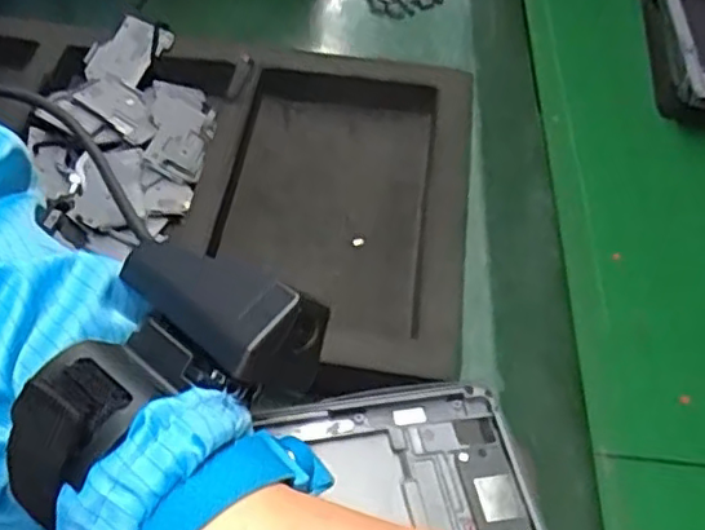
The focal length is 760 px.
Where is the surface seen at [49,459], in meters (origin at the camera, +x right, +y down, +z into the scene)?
(-0.084, 0.053, 0.198)

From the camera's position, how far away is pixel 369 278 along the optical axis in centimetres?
38.3

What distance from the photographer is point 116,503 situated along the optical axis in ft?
0.606

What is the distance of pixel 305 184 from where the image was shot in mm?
428

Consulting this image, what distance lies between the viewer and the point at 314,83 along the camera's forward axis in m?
0.471

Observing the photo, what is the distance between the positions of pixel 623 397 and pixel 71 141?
0.309 meters

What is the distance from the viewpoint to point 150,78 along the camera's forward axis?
0.456m

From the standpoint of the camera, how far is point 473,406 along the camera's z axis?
288mm

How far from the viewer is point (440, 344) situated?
1.108 ft

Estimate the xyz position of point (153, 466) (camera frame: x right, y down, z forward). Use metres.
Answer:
(-0.052, 0.052, 0.188)

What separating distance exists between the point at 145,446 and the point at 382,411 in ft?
0.377

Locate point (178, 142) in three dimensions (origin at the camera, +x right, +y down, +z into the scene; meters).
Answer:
(-0.096, -0.064, 0.422)

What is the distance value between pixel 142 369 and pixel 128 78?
0.896 feet

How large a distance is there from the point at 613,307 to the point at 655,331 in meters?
0.025

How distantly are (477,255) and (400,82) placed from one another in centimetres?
11.9

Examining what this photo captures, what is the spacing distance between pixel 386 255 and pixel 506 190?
0.341 feet

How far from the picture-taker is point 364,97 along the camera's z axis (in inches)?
18.50

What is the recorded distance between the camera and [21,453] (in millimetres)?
202
